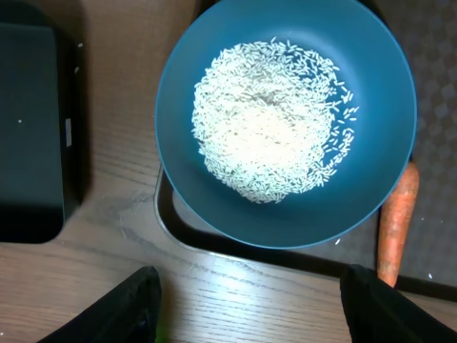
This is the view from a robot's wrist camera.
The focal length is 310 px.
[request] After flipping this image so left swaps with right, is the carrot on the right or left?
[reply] left
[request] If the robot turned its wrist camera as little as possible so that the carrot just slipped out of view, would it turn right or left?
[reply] left
